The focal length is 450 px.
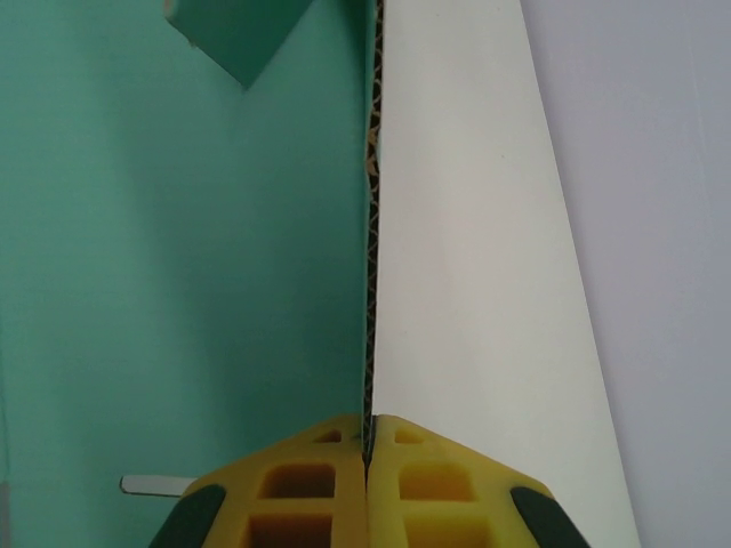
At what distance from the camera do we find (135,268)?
0.14m

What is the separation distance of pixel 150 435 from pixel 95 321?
41 millimetres

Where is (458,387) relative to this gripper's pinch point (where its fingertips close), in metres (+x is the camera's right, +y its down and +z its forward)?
(0.058, 0.039, 0.199)

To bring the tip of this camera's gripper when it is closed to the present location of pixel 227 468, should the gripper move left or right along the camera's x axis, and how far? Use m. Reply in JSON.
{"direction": "left", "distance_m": 0.023}

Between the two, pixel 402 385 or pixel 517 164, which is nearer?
pixel 402 385

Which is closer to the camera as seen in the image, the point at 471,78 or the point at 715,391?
the point at 471,78

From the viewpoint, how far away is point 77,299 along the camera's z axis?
142mm

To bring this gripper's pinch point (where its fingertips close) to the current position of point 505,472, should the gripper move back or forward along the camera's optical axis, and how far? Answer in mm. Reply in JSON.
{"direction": "back", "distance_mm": 25}

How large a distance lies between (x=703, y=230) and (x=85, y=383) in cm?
47.5

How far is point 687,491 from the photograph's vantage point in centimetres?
49.4

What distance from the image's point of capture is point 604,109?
1.357ft

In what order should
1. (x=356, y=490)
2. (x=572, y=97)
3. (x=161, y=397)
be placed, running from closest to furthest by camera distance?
(x=356, y=490) → (x=161, y=397) → (x=572, y=97)

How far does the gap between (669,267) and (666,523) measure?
323mm

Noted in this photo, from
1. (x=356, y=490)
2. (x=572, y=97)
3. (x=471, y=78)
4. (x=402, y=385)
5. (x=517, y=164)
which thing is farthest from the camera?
(x=572, y=97)

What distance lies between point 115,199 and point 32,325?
0.159ft

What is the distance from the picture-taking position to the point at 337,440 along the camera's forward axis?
0.08 m

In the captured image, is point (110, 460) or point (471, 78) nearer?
point (110, 460)

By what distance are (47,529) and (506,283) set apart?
0.998 feet

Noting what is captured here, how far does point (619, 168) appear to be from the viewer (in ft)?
1.39

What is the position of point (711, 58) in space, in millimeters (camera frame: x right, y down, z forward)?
(275, -172, 355)

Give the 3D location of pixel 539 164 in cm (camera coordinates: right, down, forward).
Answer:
(15.8, -10.0, 40.9)

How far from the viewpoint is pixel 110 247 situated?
142 mm

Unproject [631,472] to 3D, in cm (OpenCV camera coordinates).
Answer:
(31.4, 23.7, 52.7)

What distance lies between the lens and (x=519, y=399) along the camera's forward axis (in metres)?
0.35

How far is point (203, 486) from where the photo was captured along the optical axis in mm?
64

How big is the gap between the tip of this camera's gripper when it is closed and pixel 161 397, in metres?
0.08

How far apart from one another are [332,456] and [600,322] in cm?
49.0
